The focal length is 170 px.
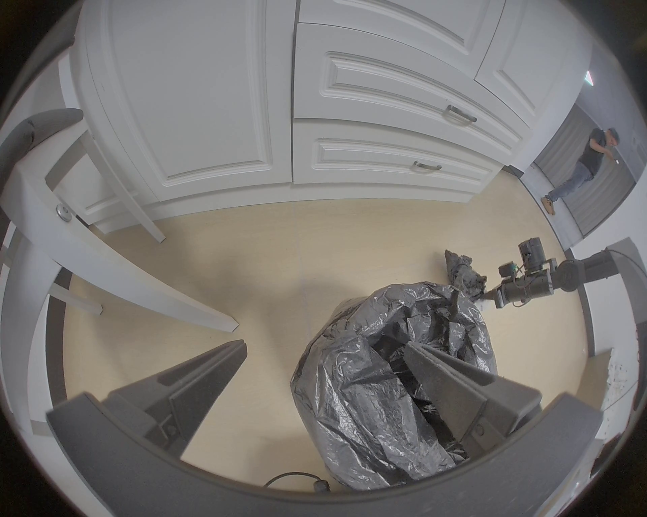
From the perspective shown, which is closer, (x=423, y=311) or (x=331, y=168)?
(x=423, y=311)

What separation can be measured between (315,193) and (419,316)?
0.448m

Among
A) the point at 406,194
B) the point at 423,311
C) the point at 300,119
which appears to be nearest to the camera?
the point at 423,311

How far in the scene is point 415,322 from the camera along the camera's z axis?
0.179 meters

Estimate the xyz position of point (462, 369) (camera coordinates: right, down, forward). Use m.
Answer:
(0.054, 0.043, 0.049)

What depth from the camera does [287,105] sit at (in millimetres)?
266

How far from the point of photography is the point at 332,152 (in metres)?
0.383

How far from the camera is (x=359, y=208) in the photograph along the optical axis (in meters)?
0.549

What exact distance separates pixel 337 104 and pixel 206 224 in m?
0.468

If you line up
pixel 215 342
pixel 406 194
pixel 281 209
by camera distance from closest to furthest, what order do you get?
1. pixel 215 342
2. pixel 281 209
3. pixel 406 194

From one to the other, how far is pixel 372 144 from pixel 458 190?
18.95 inches

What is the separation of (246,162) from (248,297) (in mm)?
322

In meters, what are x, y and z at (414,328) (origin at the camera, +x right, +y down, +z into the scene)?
(0.106, 0.080, 0.181)

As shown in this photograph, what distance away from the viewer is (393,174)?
0.474 metres

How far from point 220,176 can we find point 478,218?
3.335 ft

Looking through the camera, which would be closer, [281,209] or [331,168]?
[331,168]

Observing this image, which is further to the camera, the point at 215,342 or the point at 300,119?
the point at 215,342

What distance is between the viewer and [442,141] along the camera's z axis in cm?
36.4

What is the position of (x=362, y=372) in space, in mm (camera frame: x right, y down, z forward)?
(34, 100, 136)

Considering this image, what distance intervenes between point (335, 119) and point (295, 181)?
0.632 feet

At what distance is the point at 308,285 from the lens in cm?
41.7

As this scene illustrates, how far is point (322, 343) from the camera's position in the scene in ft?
0.466

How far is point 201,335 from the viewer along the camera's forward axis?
0.330 metres
